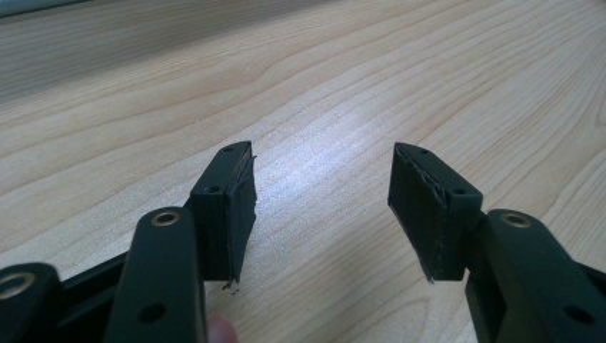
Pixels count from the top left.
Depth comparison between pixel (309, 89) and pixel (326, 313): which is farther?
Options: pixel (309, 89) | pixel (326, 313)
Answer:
pixel (309, 89)
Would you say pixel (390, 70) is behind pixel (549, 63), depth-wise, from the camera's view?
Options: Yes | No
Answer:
No
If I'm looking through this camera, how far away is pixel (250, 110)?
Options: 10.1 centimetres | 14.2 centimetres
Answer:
14.2 centimetres
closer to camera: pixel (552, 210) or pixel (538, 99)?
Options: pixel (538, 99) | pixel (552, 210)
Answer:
pixel (552, 210)
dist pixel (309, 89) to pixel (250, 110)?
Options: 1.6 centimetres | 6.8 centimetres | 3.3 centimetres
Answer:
3.3 centimetres
